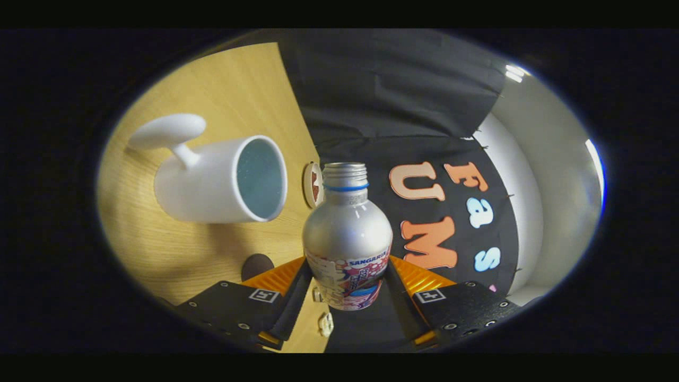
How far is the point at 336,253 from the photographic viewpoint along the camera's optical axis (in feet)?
0.328

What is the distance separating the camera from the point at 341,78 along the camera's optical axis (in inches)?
22.19

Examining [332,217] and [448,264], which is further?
[448,264]

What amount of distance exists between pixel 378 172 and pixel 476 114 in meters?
0.775

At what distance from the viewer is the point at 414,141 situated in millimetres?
929

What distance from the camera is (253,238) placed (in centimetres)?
24.9

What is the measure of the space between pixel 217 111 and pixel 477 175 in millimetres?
1224

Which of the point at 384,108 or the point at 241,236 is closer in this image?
the point at 241,236

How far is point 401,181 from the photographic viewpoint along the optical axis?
2.894 feet

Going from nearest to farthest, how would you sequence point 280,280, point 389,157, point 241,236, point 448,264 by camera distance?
point 280,280, point 241,236, point 448,264, point 389,157

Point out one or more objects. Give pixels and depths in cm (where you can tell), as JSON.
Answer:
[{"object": "plain pale grey wall", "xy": [551, 175]}, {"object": "booth", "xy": [392, 85], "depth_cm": 59.7}, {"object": "fine straight grain", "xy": [212, 79]}]

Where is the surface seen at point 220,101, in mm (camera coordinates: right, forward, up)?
(-176, 158, 156)

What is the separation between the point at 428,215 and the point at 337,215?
82.4 cm

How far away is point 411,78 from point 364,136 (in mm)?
462

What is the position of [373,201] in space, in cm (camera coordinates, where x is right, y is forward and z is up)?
(14.5, 85.8, -1.9)

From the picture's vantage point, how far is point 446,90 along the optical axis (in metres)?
0.586

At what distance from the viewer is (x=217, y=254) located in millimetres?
154

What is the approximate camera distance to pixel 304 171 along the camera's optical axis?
0.591m
